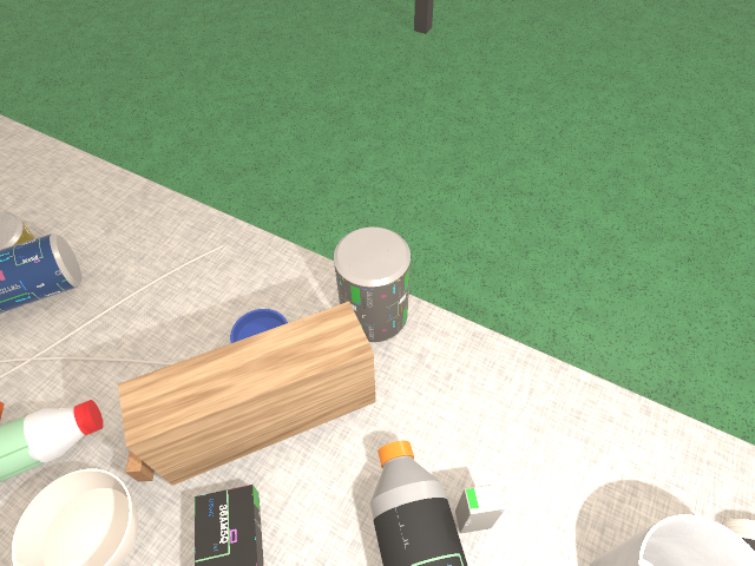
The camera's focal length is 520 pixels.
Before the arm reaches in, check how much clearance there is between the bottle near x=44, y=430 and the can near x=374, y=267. 25.5 cm
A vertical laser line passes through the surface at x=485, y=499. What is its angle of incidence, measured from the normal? 0 deg
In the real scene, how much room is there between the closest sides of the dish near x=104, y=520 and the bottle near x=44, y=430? 3.1 cm
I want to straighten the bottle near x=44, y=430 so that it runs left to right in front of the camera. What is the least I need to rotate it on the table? 26 deg
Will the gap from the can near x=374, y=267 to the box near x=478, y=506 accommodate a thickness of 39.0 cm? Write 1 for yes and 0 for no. 0
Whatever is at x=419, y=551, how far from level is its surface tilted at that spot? 8 deg
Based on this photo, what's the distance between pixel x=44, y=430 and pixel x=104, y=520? 9.6 cm
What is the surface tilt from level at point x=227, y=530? 0 deg
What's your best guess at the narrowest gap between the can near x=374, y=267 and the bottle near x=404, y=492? 12.3 cm
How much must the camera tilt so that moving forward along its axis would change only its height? 37 deg
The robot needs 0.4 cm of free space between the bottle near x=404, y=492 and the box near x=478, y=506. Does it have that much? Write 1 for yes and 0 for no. 1
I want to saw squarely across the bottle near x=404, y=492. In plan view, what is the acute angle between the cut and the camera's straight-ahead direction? 76 deg
